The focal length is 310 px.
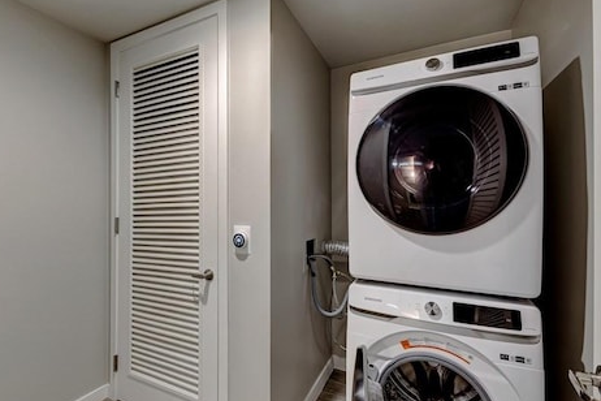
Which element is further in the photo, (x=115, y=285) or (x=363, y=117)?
(x=115, y=285)

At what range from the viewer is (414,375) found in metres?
1.22

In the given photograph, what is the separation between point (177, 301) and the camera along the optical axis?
1.69 metres

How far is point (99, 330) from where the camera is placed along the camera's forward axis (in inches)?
73.5

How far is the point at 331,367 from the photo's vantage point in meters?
2.37

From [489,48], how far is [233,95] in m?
1.09

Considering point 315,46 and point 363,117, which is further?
point 315,46

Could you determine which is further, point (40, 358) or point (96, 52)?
point (96, 52)

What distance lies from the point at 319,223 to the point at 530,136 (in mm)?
1297

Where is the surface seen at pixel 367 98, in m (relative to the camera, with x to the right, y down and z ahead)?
(0.28, -0.43, 1.34)

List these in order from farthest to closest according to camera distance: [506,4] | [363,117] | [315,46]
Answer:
[315,46], [506,4], [363,117]

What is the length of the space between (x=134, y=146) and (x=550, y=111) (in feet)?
6.99

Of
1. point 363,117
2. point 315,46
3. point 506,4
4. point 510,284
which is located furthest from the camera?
point 315,46

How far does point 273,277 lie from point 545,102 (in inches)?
57.2

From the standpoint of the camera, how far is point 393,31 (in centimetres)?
202

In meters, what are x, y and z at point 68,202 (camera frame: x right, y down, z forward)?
(-1.36, 0.01, 1.71)

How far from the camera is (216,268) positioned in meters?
1.58

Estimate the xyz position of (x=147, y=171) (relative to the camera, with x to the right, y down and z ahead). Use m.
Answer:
(-0.93, -0.17, 1.80)

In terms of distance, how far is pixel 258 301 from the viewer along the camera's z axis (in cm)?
148

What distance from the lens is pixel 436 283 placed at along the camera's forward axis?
1198 millimetres

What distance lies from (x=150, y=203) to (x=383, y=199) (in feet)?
4.39

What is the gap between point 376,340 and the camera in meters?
1.21

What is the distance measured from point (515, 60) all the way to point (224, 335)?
1679 mm
